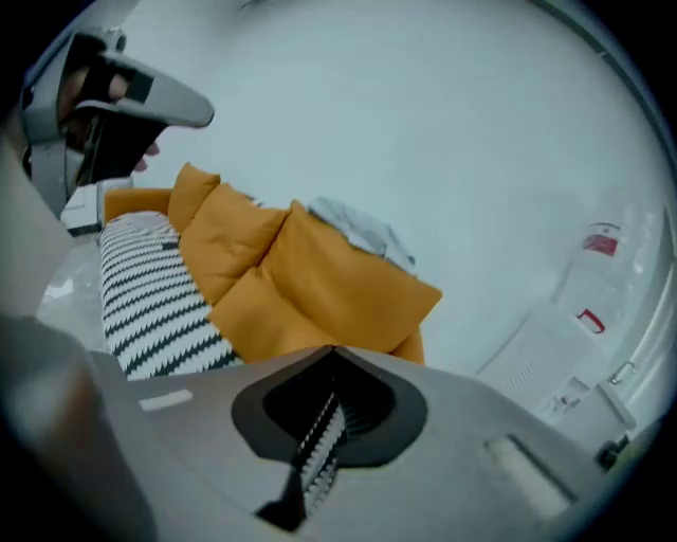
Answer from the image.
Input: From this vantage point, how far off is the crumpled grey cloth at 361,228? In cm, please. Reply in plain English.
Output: It's roughly 45.8 centimetres from the lens.
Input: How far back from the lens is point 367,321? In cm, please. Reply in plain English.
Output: Point 367,321 sits about 37.9 centimetres away.
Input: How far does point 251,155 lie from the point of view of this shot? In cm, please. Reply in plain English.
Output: The camera is 63.1 centimetres from point 251,155.
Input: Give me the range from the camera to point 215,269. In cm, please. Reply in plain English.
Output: 41.6 centimetres or so.
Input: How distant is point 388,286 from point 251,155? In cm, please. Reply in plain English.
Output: Around 85.1 centimetres.
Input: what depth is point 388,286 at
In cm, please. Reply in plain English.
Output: Roughly 38.5 centimetres from the viewpoint.
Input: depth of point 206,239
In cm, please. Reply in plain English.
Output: I'd estimate 45.8 centimetres.
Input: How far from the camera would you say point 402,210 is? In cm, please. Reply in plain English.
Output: Approximately 48.6 centimetres.
